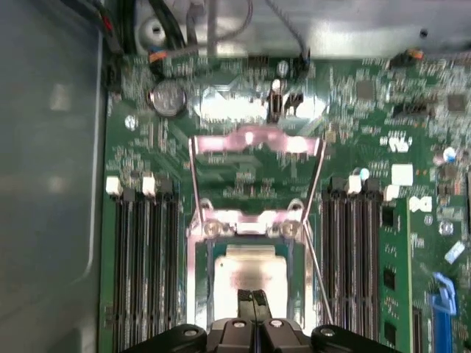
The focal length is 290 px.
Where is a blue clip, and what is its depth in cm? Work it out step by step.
Position in the image: (444, 303)
Endpoints: (444, 276), (444, 312)
Size in the image = 312 − 276 = 36 px
True size ≈ 2.1 cm
Distance = focal length × true size ÷ size in the image = 290 × 2.1 ÷ 36 = 16.9 cm
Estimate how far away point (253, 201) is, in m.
0.178
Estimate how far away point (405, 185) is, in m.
0.179
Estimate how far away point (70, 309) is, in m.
0.151
